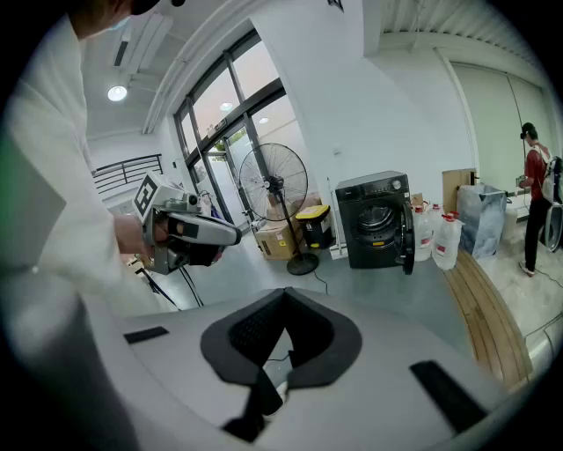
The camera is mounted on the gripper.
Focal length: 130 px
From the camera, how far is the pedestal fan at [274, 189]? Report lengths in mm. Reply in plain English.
The distance from the camera to the pedestal fan at [274, 189] is 1335 mm.
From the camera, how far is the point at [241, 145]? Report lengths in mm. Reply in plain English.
The distance between the lens and the point at [241, 145] is 2427 mm.
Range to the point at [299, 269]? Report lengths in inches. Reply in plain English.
The camera sees the point at [299, 269] at a depth of 60.1 in.
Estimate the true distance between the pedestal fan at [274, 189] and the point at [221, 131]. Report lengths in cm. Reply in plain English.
The distance of the pedestal fan at [274, 189] from the point at [221, 131] is about 225.7 cm.
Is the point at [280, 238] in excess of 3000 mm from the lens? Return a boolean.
False
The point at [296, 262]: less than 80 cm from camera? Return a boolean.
False
